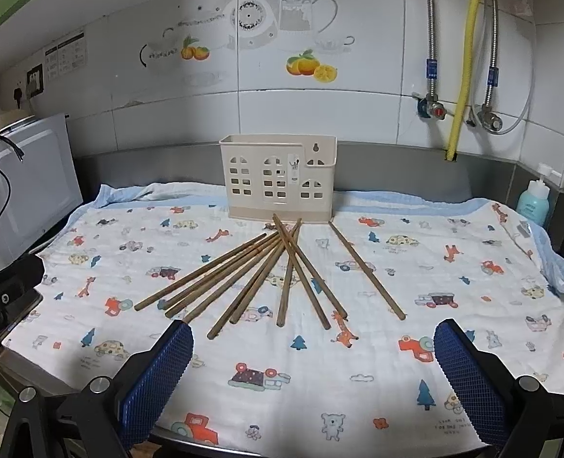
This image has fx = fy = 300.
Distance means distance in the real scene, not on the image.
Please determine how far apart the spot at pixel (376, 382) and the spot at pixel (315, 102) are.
20.2 inches.

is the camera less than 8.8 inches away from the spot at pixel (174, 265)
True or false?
False.

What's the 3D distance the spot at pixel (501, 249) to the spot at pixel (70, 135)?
41.2 inches.

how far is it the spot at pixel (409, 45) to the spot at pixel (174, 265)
23.3 inches.

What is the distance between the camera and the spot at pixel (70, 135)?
25.4 inches.

